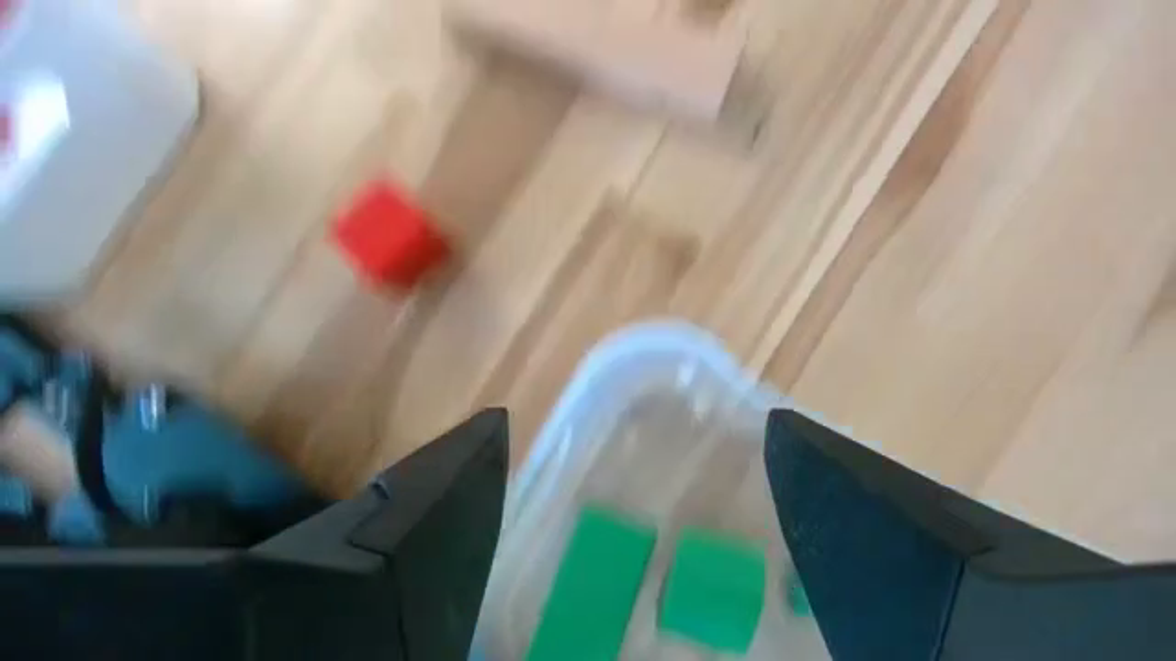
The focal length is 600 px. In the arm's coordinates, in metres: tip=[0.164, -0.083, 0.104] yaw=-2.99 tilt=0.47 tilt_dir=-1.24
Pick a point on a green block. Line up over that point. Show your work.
Green block: at (610, 548)
Going straight down, the gripper lands at: (650, 421)
Gap right in the picture ~ -0.014 m
Gap up in the picture ~ -0.043 m
Picture right, in the arm's axes = (cos(yaw), sin(yaw)) = (cos(-2.99), sin(-2.99)) = (-0.989, -0.151)
Picture up, in the arm's axes = (-sin(yaw), cos(yaw)) = (0.151, -0.989)
Move = gap right * picture right + gap up * picture up = -0.014 * (-0.989, -0.151) + (-0.043) * (0.151, -0.989) = (0.007, 0.045) m
Target = tip + move = (0.164, -0.083) + (0.007, 0.045) = (0.171, -0.038) m
Length of the move = sqrt(0.007**2 + 0.045**2) = 0.046 m
Lined up before the move (within 0.02 m)? 0.046 >= 0.02, so no
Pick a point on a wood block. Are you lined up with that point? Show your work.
Wood block: at (658, 63)
Going straight down, the gripper lands at: (650, 421)
Gap right in the picture ~ 0.006 m
Gap up in the picture ~ 0.138 m
Picture right, in the arm's axes = (cos(yaw), sin(yaw)) = (cos(-2.99), sin(-2.99)) = (-0.989, -0.151)
Picture up, in the arm's axes = (-sin(yaw), cos(yaw)) = (0.151, -0.989)
Move = gap right * picture right + gap up * picture up = 0.006 * (-0.989, -0.151) + 0.138 * (0.151, -0.989) = (0.015, -0.137) m
Target = tip + move = (0.164, -0.083) + (0.015, -0.137) = (0.179, -0.220) m
Length of the move = sqrt(0.015**2 + (-0.137)**2) = 0.138 m
Lined up (within 0.02 m)? 0.138 >= 0.02, so no
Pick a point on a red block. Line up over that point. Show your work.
Red block: at (394, 245)
Going straight down, the gripper lands at: (650, 421)
Gap right in the picture ~ -0.090 m
Gap up in the picture ~ 0.064 m
Picture right, in the arm's axes = (cos(yaw), sin(yaw)) = (cos(-2.99), sin(-2.99)) = (-0.989, -0.151)
Picture up, in the arm's axes = (-sin(yaw), cos(yaw)) = (0.151, -0.989)
Move = gap right * picture right + gap up * picture up = -0.090 * (-0.989, -0.151) + 0.064 * (0.151, -0.989) = (0.099, -0.050) m
Target = tip + move = (0.164, -0.083) + (0.099, -0.050) = (0.263, -0.133) m
Length of the move = sqrt(0.099**2 + (-0.050)**2) = 0.111 m
Lined up before the move (within 0.02 m)? 0.111 >= 0.02, so no
